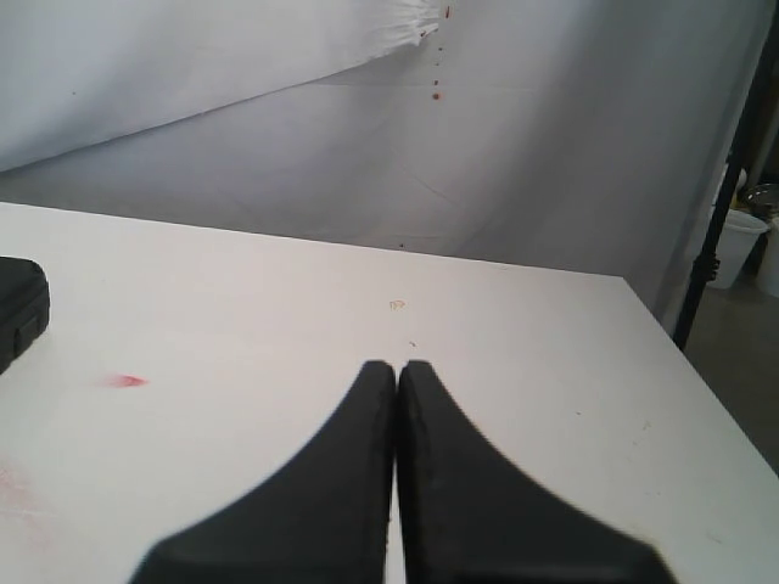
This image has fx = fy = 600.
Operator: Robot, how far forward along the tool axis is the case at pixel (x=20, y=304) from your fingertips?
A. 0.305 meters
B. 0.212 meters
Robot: A
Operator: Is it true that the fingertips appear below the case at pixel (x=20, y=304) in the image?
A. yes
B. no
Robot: A
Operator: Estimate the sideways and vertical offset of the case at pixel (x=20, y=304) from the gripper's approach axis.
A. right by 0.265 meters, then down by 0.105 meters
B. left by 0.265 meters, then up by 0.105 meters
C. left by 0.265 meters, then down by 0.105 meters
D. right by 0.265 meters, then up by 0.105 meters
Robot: C
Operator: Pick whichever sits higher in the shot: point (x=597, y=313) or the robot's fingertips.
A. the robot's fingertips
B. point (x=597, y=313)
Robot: B
